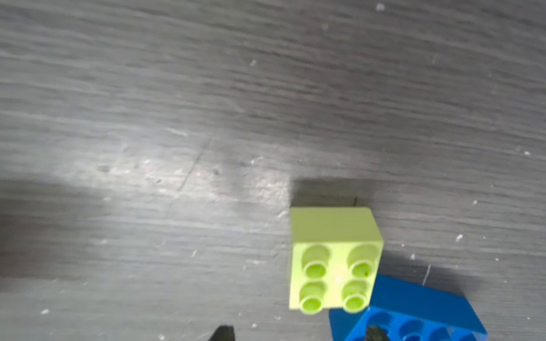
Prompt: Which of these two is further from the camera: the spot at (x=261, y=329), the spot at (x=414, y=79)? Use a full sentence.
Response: Ranking the spot at (x=261, y=329) and the spot at (x=414, y=79) by depth, the farther comes out as the spot at (x=261, y=329).

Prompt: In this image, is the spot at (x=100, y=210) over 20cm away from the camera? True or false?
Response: false

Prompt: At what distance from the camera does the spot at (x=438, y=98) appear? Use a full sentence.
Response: The range from the camera to the spot at (x=438, y=98) is 9.5cm.

